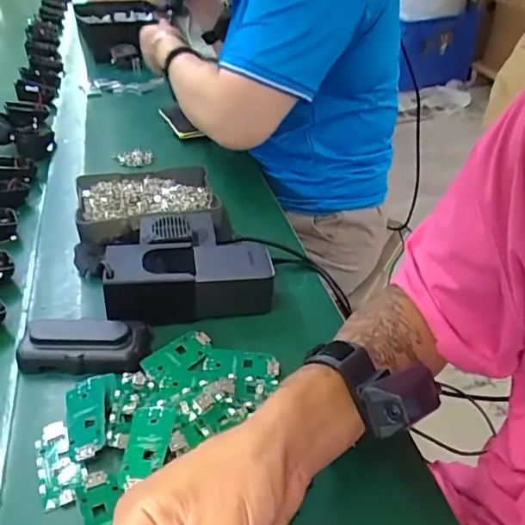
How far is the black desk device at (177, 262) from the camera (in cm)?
51.4
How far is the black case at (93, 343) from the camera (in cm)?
44.1
